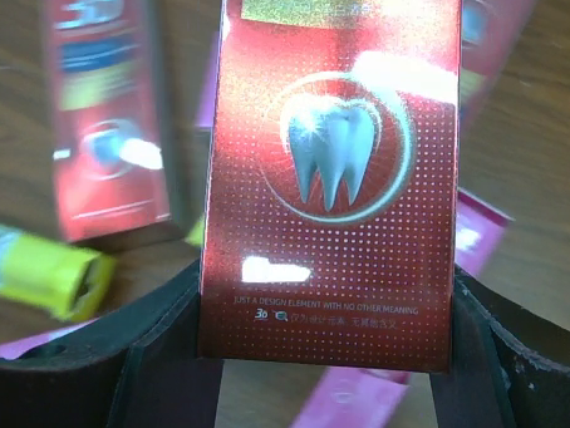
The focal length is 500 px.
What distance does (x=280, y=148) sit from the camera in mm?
110

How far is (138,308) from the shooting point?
101 millimetres

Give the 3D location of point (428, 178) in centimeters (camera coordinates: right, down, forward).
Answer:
(3.2, -0.8, 10.7)

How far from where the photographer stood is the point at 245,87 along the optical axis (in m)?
0.113

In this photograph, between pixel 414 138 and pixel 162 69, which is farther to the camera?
pixel 162 69

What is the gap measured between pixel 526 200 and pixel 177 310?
0.823ft

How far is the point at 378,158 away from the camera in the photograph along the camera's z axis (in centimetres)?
10.8

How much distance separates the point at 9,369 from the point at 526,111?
316 millimetres

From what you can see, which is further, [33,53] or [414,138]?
[33,53]

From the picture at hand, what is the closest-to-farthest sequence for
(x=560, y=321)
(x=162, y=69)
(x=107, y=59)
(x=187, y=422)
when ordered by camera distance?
(x=187, y=422) → (x=560, y=321) → (x=107, y=59) → (x=162, y=69)

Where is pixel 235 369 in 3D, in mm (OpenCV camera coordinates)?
(-27, 87, 283)

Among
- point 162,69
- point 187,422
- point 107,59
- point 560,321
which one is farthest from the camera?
point 162,69

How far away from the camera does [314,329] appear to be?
105 mm

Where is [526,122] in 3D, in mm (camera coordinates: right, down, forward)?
(152, -58, 296)

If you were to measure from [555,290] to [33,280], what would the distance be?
284 millimetres

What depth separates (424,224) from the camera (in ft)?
0.348

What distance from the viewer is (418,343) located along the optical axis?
10.3cm

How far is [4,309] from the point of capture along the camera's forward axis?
305 millimetres

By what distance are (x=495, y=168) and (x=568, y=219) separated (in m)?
0.052

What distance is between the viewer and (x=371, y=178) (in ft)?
0.354

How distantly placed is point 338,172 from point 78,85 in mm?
230

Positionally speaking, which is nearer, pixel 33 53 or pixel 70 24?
pixel 70 24

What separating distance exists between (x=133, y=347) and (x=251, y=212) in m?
0.040
